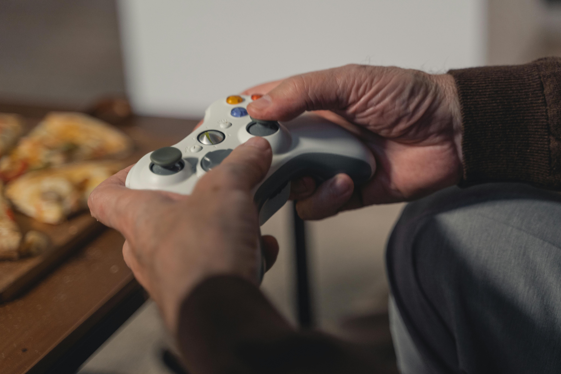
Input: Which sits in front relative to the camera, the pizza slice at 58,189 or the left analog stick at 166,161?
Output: It's the left analog stick.
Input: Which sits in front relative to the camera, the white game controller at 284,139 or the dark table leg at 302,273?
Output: It's the white game controller.
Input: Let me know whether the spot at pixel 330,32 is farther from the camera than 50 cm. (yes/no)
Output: yes
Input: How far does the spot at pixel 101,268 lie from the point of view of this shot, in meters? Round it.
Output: 0.35 m or so.
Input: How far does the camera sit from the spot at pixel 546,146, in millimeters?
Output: Depth: 355 mm.
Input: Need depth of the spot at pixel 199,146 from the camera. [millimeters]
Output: Estimated at 308 mm.
